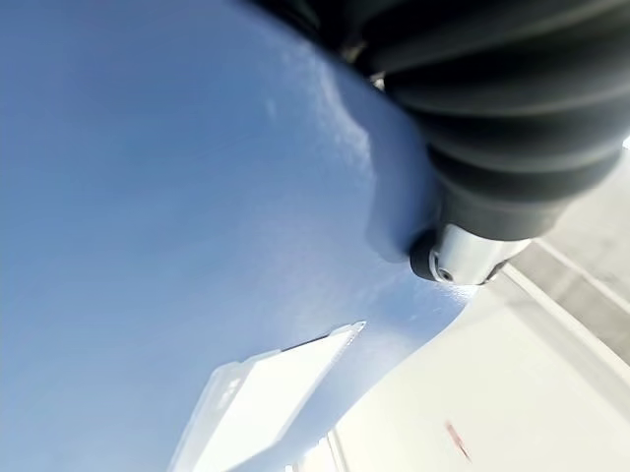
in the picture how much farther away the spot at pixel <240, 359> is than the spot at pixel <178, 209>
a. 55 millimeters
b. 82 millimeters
a
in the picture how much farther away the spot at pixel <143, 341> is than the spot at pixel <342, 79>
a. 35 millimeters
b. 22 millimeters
b
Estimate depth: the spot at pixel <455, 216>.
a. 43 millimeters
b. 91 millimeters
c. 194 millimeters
b
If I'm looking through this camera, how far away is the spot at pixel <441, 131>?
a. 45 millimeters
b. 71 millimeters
b
